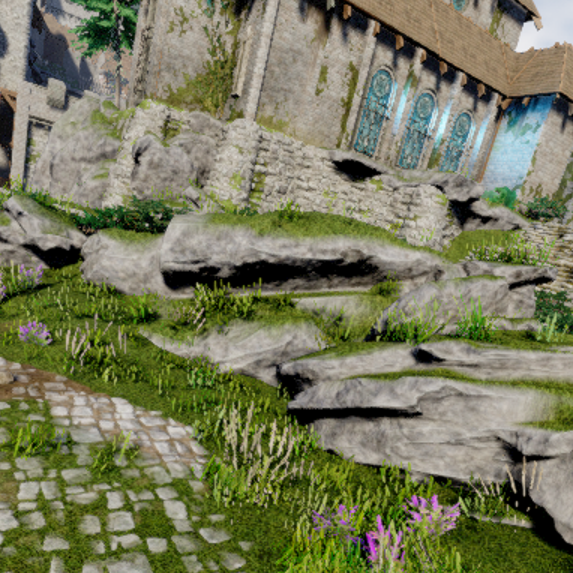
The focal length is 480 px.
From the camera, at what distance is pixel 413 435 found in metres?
6.98

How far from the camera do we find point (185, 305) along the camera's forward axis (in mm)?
12263

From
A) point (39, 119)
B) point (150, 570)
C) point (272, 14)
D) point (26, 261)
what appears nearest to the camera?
point (150, 570)

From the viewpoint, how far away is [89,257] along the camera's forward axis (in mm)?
13872

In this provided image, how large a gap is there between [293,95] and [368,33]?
14.7 feet

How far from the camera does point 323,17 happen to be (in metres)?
22.6

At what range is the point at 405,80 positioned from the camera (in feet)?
83.4

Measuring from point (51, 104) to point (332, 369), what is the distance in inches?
1849

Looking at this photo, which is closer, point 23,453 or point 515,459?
point 23,453

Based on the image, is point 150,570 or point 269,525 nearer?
point 150,570

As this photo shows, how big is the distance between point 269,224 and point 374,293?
3.09 m

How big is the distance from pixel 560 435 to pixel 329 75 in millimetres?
20611

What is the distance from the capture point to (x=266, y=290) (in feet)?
41.1

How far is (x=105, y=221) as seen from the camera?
46.9 feet

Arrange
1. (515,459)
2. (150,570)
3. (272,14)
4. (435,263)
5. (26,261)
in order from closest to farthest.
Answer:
1. (150,570)
2. (515,459)
3. (435,263)
4. (26,261)
5. (272,14)

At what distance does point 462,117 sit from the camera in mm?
27900

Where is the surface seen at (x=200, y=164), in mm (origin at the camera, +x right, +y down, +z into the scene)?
(-3765, -5116, 22007)

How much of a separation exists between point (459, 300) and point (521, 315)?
2846 millimetres

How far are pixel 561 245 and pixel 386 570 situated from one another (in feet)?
71.0

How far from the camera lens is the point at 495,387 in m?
6.77

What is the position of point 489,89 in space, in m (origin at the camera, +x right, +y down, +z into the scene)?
(10.88, -10.25, 27.88)

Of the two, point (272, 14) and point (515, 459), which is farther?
point (272, 14)

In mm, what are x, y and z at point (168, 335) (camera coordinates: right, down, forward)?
(-2654, 1153, 10744)
